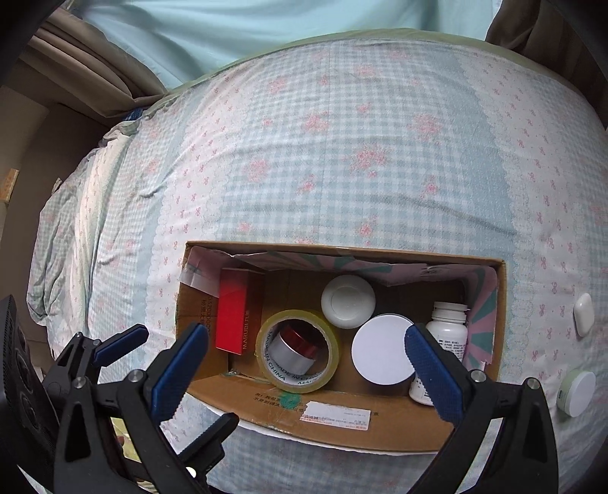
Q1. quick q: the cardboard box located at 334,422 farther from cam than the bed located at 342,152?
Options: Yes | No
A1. No

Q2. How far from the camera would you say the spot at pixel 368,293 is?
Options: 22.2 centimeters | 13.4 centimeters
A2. 22.2 centimeters

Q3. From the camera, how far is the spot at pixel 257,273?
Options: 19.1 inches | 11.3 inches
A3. 11.3 inches

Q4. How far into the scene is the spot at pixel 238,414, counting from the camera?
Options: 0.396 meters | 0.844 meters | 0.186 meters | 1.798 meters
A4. 0.186 meters

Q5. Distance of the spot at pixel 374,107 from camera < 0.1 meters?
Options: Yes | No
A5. No

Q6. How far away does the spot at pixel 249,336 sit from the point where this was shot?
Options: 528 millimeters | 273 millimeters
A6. 273 millimeters

